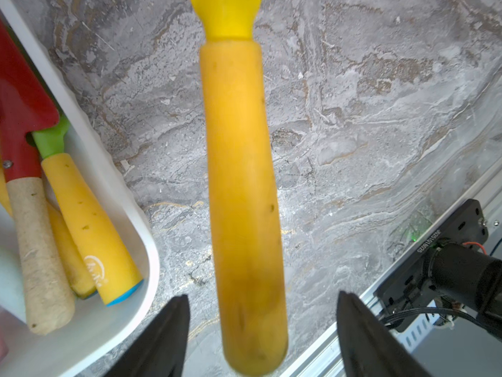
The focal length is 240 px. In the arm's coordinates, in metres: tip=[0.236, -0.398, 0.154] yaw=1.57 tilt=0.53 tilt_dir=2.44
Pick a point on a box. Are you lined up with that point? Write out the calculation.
Box: at (148, 244)
Going straight down, the gripper lands at: (263, 303)
Offset right in the image ≈ -0.047 m
Offset up in the image ≈ 0.002 m
Image right, in the arm's axes = (cos(yaw), sin(yaw)) = (cos(1.57), sin(1.57)) = (0.001, 1.000)
Image up, in the arm's axes = (-sin(yaw), cos(yaw)) = (-1.000, 0.001)
Move = offset right × image right + offset up × image up = -0.047 × (0.001, 1.000) + 0.002 × (-1.000, 0.001) = (-0.002, -0.047) m
New position = tip + move = (0.236, -0.398) + (-0.002, -0.047) = (0.234, -0.445) m
Length of the move = √((-0.002)² + (-0.047)²) = 0.047 m
Lined up (within 0.02 m)? 0.047 ≥ 0.02, so no
